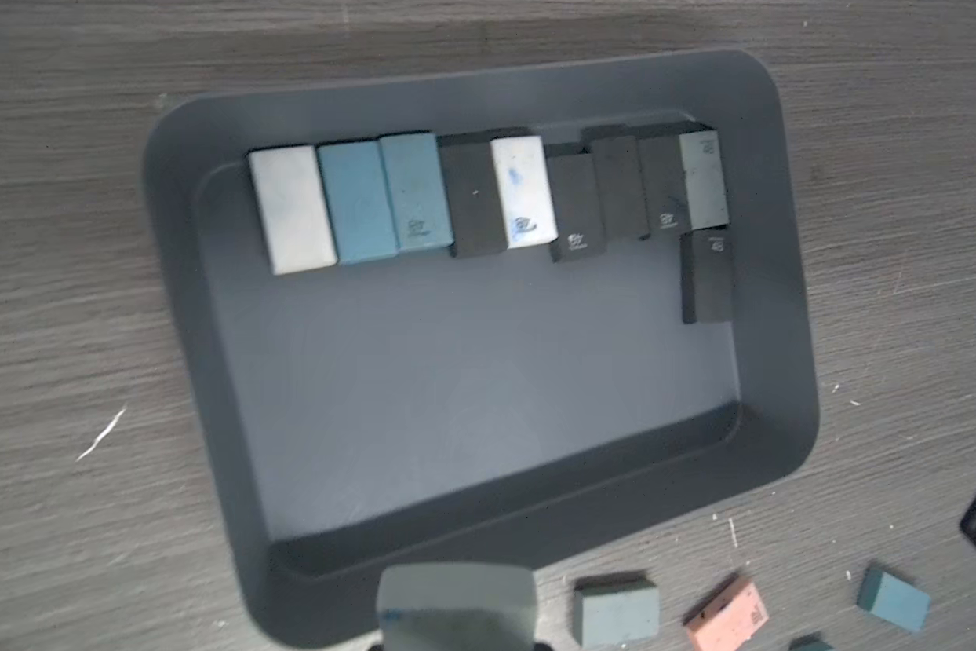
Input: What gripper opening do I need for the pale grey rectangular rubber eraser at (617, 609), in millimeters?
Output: approximately 29 mm
